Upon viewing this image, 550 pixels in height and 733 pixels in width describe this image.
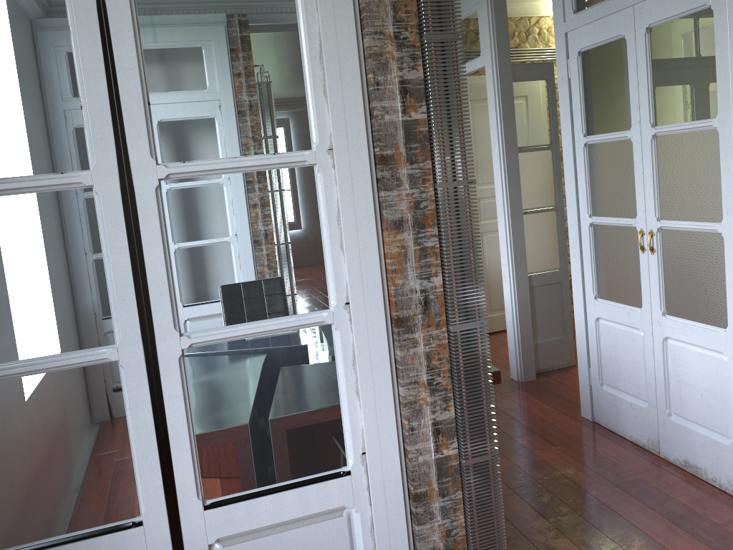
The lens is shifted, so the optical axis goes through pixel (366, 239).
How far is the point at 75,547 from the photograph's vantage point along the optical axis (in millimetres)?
1560

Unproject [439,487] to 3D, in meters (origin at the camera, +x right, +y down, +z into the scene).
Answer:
(0.21, 0.71, 1.82)

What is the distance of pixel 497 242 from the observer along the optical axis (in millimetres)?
5668

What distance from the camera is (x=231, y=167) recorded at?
5.28 ft

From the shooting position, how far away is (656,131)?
9.47ft

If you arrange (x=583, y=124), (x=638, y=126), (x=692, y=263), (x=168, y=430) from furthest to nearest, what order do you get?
(x=583, y=124), (x=638, y=126), (x=692, y=263), (x=168, y=430)

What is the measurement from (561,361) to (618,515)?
1965 millimetres

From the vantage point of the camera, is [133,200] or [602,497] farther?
[602,497]

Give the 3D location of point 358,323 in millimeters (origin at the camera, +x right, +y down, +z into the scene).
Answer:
(-20, 228, 1725)

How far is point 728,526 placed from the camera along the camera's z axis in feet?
8.29

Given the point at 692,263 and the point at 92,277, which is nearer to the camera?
the point at 92,277

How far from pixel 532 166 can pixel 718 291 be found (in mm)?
1916

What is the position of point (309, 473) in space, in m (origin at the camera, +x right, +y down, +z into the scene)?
(-0.16, 0.64, 1.74)

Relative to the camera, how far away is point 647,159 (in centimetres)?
296

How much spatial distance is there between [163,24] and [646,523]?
8.47 ft

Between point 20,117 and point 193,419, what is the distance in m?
0.85

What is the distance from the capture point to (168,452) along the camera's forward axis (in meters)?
1.61

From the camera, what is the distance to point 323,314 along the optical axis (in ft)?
5.62

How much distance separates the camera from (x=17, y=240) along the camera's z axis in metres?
1.49

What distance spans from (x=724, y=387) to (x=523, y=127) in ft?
7.33

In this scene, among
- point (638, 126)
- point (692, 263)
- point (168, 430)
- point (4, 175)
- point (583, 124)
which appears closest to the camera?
point (4, 175)

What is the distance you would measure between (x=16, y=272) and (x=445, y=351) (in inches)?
43.9

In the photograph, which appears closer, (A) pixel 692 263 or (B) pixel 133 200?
(B) pixel 133 200
